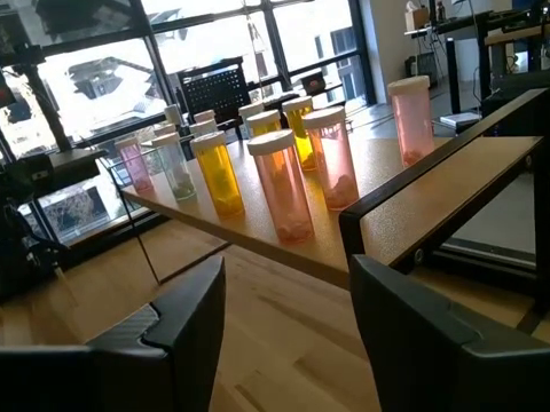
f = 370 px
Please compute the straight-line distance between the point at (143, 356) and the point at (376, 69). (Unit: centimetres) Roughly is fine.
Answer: approx 575 cm
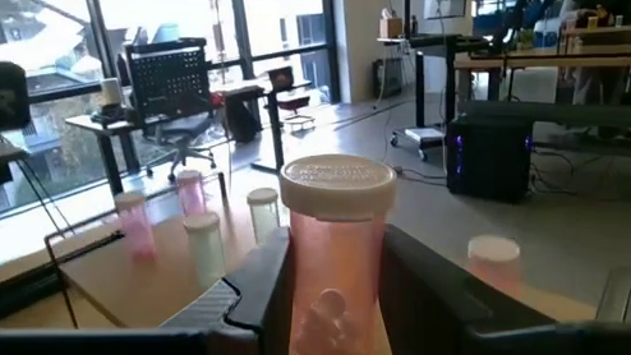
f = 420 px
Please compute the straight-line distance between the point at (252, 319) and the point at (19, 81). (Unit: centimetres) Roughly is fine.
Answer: approx 39 cm
